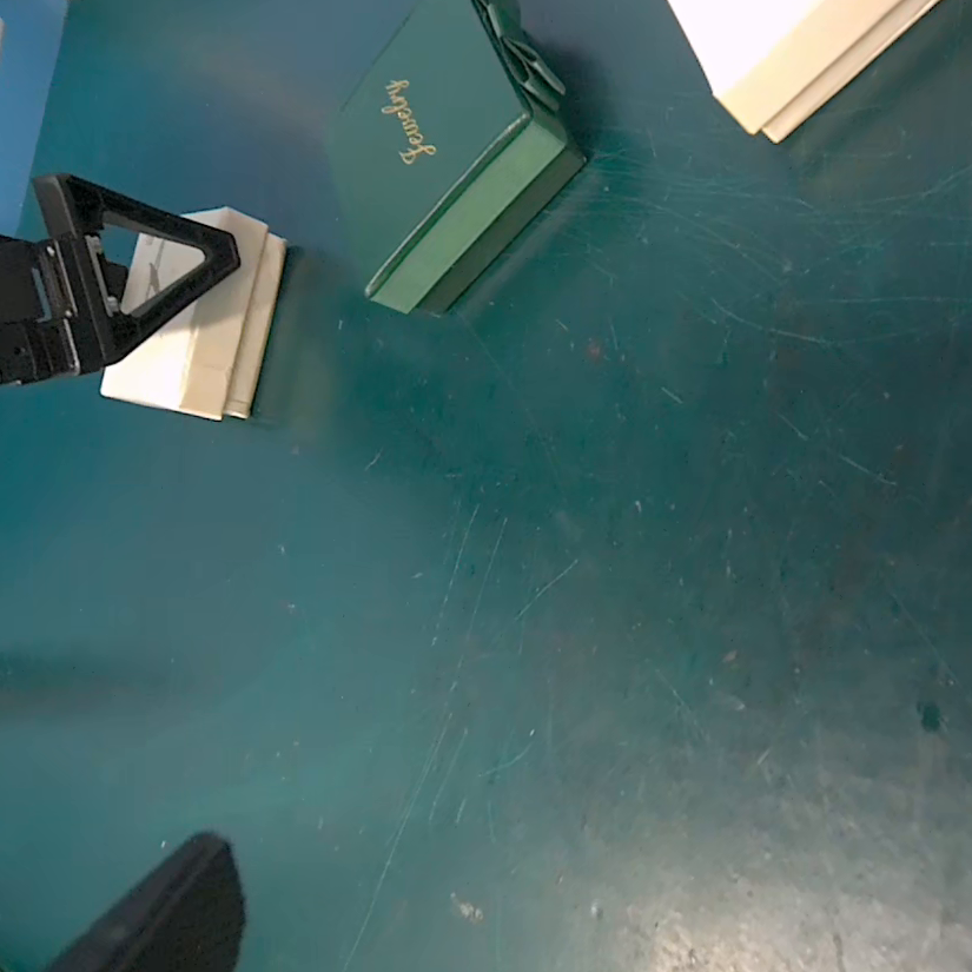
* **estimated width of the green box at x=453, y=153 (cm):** 9
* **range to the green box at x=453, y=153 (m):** 0.26
